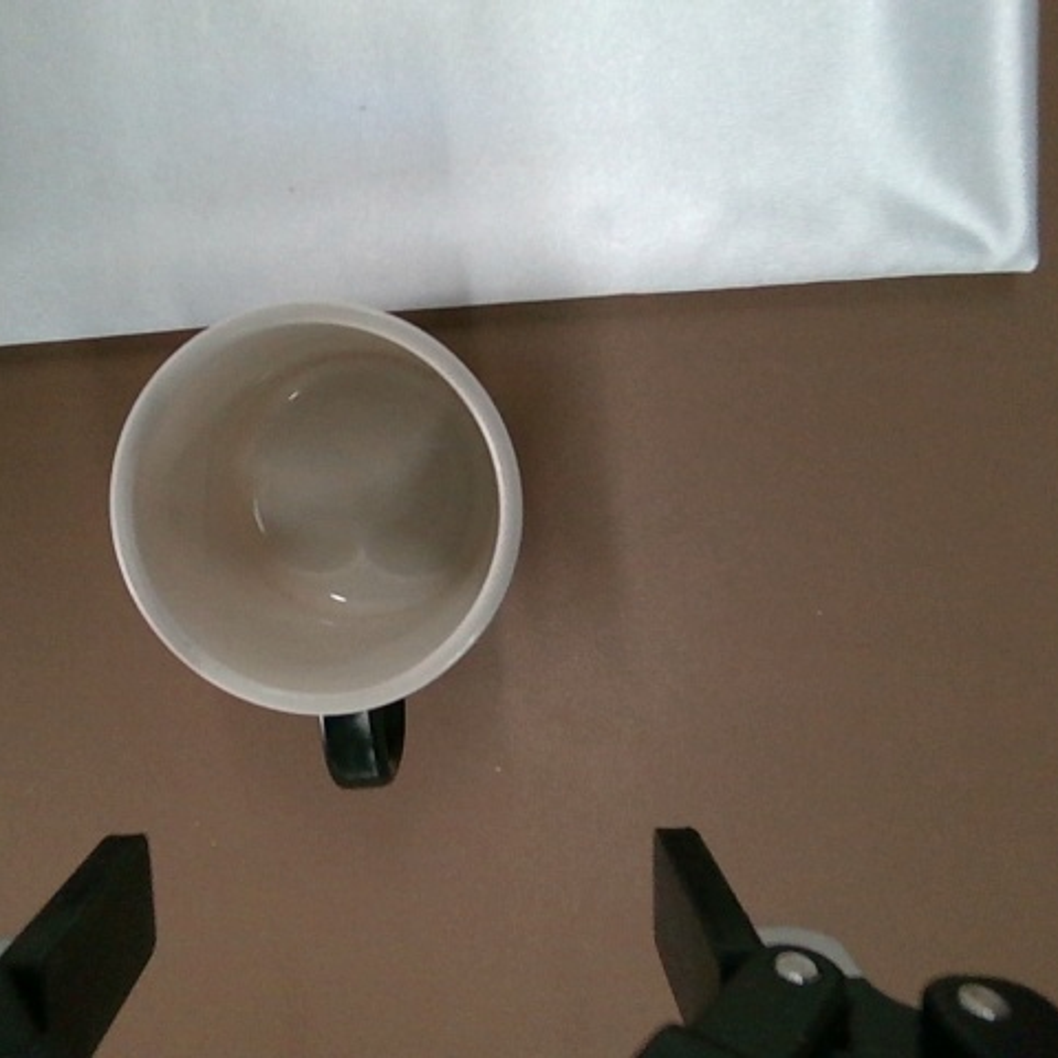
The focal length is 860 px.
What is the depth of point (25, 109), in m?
0.268
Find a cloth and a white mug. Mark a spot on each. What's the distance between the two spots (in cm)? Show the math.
Cloth: at (413, 153), depth: about 26.5 cm
White mug: at (316, 501), depth: about 27.9 cm
Offset in the image plane: about 11.3 cm
Depth offset = 27.9 - 26.5 = 1.4 cm
Straight-line distance = sqrt(offset in the image plane^2 + depth offset^2) = sqrt(11.3^2 + 1.4^2) = 11.4 cm
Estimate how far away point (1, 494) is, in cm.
28.3
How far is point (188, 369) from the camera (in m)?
0.204
